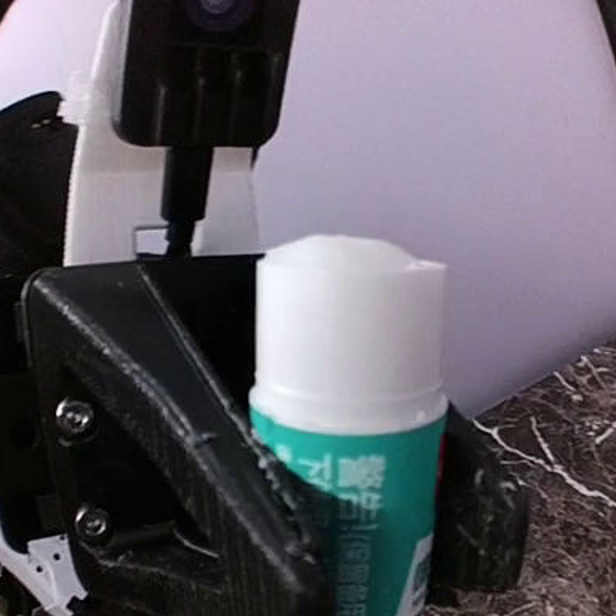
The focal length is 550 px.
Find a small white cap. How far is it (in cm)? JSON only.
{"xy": [348, 306], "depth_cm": 5.5}
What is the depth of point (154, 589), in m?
0.078
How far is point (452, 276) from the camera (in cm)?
59.5
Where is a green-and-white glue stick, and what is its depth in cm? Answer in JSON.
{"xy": [348, 402], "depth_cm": 5.7}
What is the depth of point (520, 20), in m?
0.495
